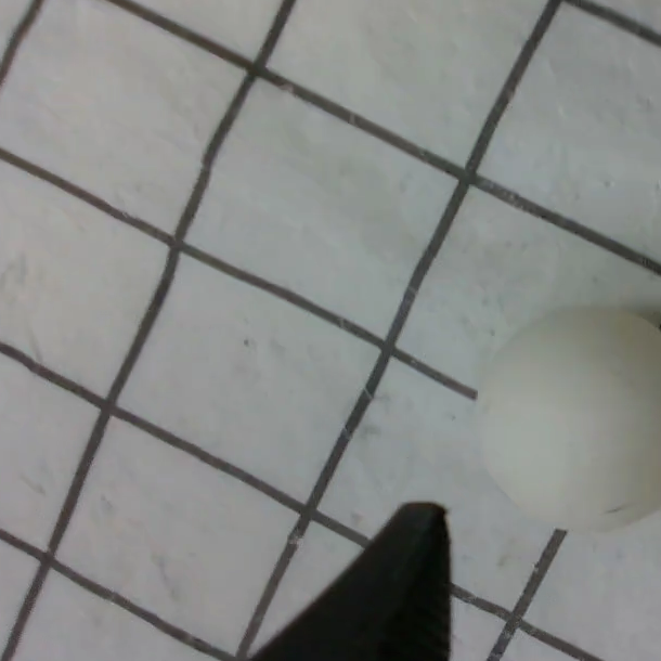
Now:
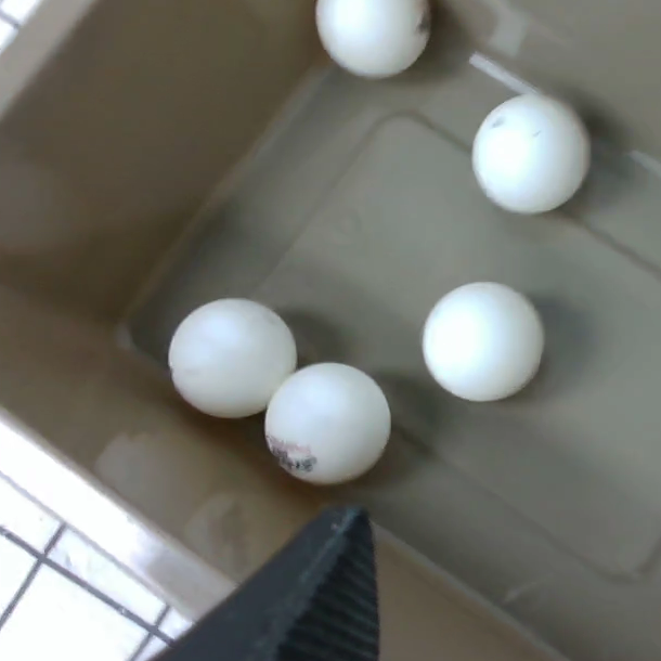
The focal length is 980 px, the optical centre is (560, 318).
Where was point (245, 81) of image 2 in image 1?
out of view
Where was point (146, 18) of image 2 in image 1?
out of view
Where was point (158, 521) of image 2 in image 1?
out of view
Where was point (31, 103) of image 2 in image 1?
out of view
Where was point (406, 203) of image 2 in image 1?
out of view
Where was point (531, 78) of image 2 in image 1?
out of view
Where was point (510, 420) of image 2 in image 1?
out of view
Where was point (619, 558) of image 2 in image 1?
out of view
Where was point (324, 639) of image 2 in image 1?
on the gripper
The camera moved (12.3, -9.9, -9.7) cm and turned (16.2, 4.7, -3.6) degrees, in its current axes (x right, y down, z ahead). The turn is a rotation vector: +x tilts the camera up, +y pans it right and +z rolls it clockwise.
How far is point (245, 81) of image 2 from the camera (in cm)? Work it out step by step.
Same point in image 1: out of view, so can't triangulate
Estimated depth ≈ 32.5 cm
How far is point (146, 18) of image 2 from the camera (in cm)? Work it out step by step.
Same point in image 1: out of view, so can't triangulate
Estimated depth ≈ 28.1 cm
